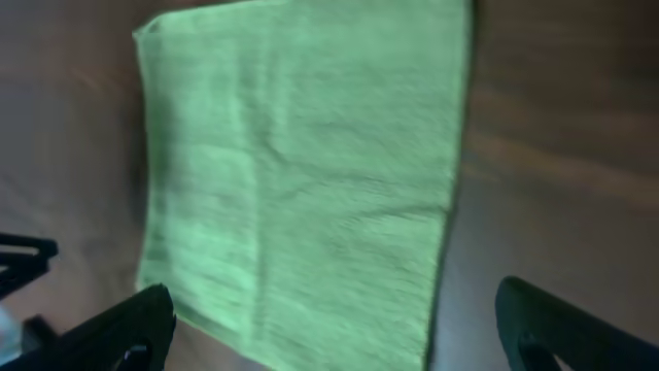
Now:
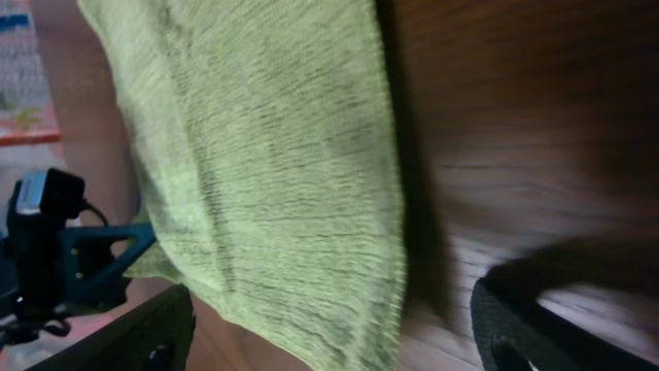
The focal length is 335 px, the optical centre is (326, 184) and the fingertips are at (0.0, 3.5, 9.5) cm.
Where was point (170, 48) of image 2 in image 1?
[261, 163]
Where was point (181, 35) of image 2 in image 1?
[278, 160]
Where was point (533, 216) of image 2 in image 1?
out of view
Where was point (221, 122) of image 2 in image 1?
[296, 233]
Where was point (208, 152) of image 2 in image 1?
[272, 243]
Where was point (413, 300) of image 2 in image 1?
out of view
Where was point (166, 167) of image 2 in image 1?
[205, 224]
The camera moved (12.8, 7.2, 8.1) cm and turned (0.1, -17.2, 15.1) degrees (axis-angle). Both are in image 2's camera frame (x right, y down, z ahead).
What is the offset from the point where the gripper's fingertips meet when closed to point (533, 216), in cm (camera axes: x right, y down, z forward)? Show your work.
Match in image 1: out of view, so can't triangulate
Depth by eye: about 8.1 cm
Right of the camera = (x - centre x) * depth / focal length = (533 - 326) * 8.1 / 335 = 5.0 cm
Down from the camera = (y - centre y) * depth / focal length = (216 - 184) * 8.1 / 335 = 0.8 cm
Offset = (right, down, depth) - fingertips = (5.0, 0.8, 8.1) - (0.0, 3.5, 9.5) = (5.0, -2.7, -1.4) cm
Between the fingers? no
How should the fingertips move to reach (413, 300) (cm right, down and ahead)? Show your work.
Match in image 1: out of view, so can't triangulate
Depth by eye: about 11.2 cm
Right of the camera = (x - centre x) * depth / focal length = (413 - 326) * 11.2 / 335 = 2.9 cm
Down from the camera = (y - centre y) * depth / focal length = (300 - 184) * 11.2 / 335 = 3.9 cm
Offset = (right, down, depth) - fingertips = (2.9, 3.9, 11.2) - (0.0, 3.5, 9.5) = (2.9, 0.4, 1.7) cm
Between the fingers? maybe
